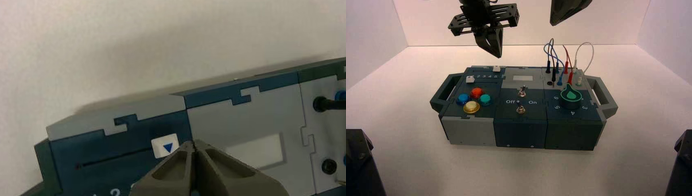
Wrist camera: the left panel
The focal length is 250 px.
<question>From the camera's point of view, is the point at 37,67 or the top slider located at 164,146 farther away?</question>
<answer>point at 37,67</answer>
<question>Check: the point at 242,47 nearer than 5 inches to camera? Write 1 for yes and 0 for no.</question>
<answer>0</answer>
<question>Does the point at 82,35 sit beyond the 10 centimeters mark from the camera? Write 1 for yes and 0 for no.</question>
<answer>1</answer>
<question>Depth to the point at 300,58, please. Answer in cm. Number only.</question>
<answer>29.9</answer>
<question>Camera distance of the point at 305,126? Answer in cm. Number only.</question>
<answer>20.7</answer>
